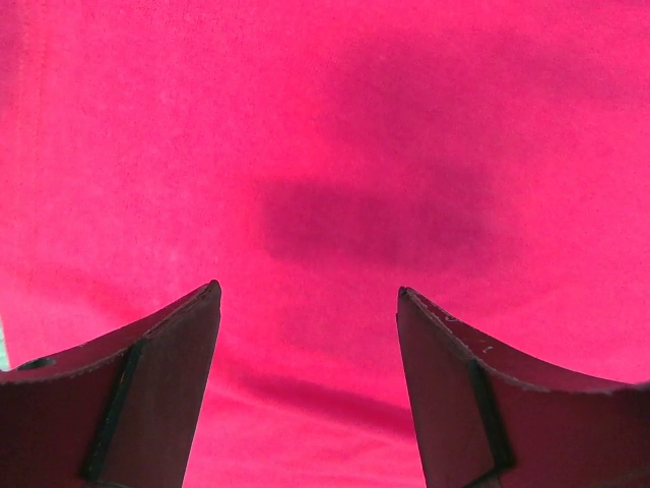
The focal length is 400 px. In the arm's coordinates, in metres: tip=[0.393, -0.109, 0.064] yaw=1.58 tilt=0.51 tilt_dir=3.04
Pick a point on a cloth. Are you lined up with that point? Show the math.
Cloth: pixel (319, 157)
Going straight down, the gripper lands at: (306, 245)
Error right in the picture ≈ 0.006 m
Error up in the picture ≈ 0.043 m
Picture right, in the arm's axes = (cos(yaw), sin(yaw)) = (cos(1.58), sin(1.58)) = (-0.009, 1.000)
Picture up, in the arm's axes = (-sin(yaw), cos(yaw)) = (-1.000, -0.009)
Move = error right · picture right + error up · picture up = 0.006 · (-0.009, 1.000) + 0.043 · (-1.000, -0.009) = (-0.043, 0.006) m
New position = tip + move = (0.393, -0.109) + (-0.043, 0.006) = (0.350, -0.103) m
Length of the move = √((-0.043)² + 0.006²) = 0.043 m
Lined up (within 0.02 m)? 0.043 ≥ 0.02, so no
